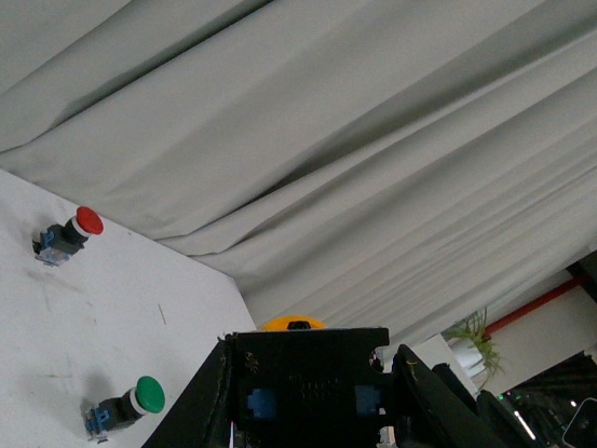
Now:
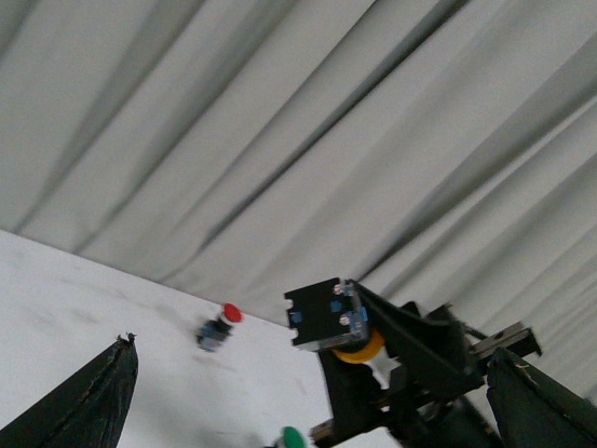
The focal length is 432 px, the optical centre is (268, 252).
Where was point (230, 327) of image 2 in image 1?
[84, 239]
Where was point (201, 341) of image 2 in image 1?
[39, 250]
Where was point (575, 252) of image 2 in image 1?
[448, 213]
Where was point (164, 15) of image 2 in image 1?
out of view
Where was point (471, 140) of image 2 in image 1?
[408, 72]
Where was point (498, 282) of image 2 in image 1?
[377, 229]
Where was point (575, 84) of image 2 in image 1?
[517, 42]
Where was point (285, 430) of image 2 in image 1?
[141, 380]
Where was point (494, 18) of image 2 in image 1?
out of view
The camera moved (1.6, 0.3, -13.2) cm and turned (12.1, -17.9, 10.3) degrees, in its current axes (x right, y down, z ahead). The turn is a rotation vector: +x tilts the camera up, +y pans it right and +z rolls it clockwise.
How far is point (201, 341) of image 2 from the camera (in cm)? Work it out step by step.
Match in image 1: (39, 250)
Lens distortion: small
Without the rotation = (39, 250) rotated by (-12.1, 17.9, -10.3) degrees = (198, 365)
Shift in y = 365 − 341 = 24 px
Pixels from centre = 365 − 252 = 113 px
Depth = (focal length × move down − pixels from centre × move ahead) / shift = (432 × 0.3 − 113 × (-13.2)) / 24 = (129.6 − (-1491.6)) / 24 = 1621.2 / 24 = 67.5 cm
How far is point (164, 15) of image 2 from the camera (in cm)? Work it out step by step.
Match in image 1: out of view, so can't triangulate
Estimated depth ≈ 45.2 cm
